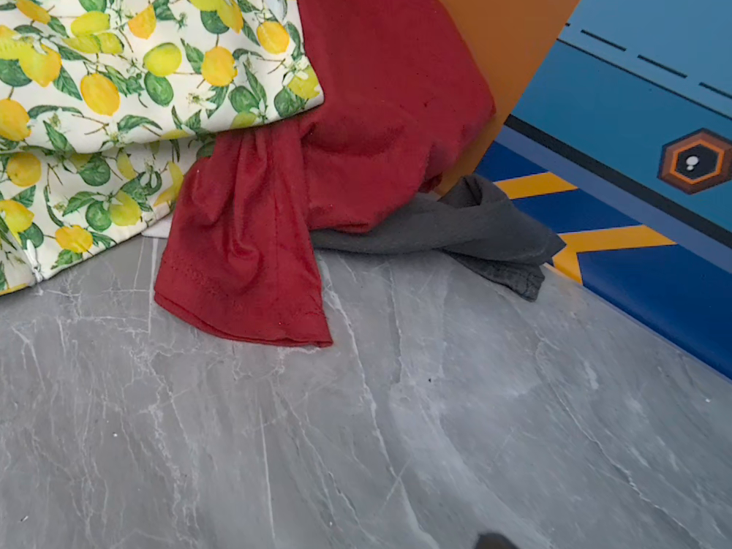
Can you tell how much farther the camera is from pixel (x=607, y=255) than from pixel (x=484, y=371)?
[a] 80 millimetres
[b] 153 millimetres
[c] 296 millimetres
[b] 153 millimetres
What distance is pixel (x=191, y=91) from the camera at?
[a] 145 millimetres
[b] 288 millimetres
[b] 288 millimetres
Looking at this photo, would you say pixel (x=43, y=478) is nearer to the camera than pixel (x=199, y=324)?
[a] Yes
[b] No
[a] Yes
